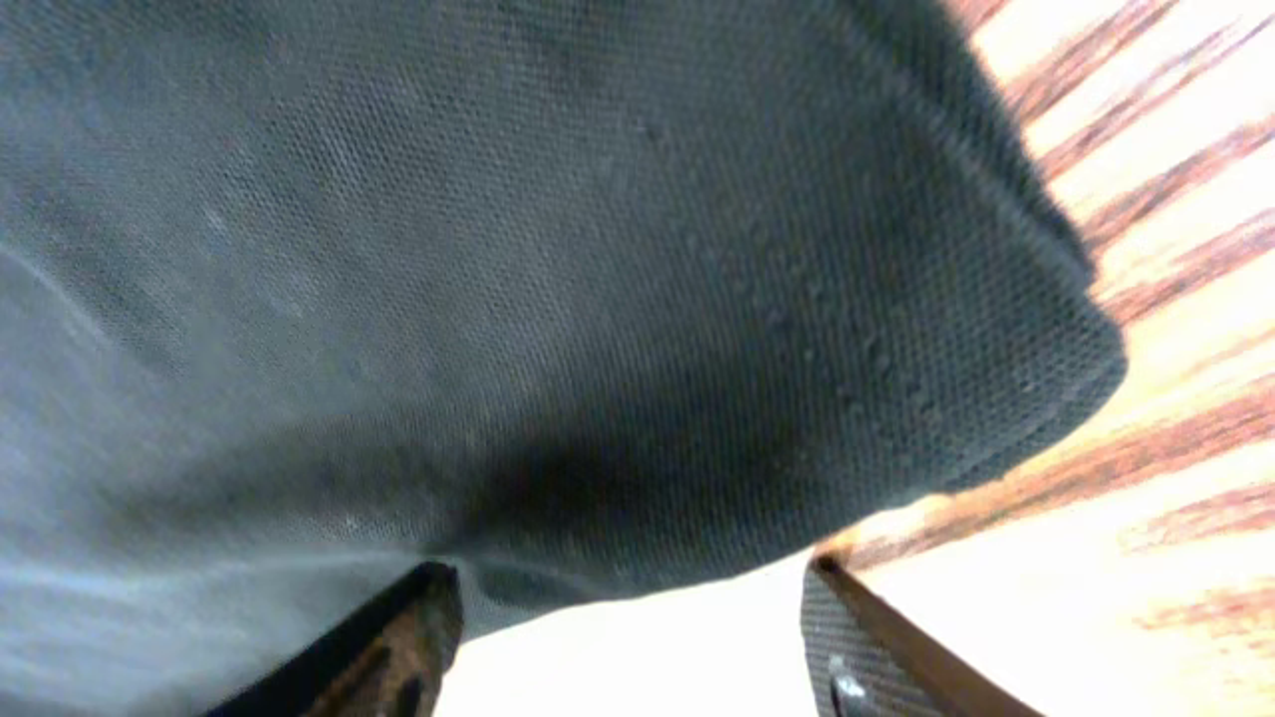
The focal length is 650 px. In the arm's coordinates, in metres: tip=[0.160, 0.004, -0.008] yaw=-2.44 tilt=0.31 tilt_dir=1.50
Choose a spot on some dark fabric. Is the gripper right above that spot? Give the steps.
Dark fabric: pixel (546, 291)
Spot straight below the gripper: (630, 594)
Error right in the picture: about -0.010 m
Error up in the picture: about 0.047 m
Picture right, in the arm's axes = (cos(yaw), sin(yaw)) = (cos(-2.44), sin(-2.44)) = (-0.764, -0.645)
Picture up, in the arm's axes = (-sin(yaw), cos(yaw)) = (0.645, -0.764)
Move = error right * picture right + error up * picture up = -0.010 * (-0.764, -0.645) + 0.047 * (0.645, -0.764) = (0.038, -0.029) m
New position = tip + move = (0.160, 0.004) + (0.038, -0.029) = (0.198, -0.025) m
Distance to move = sqrt(0.038^2 + (-0.029)^2) = 0.048 m
Lined up (within 0.02 m)? 0.048 >= 0.02, so no
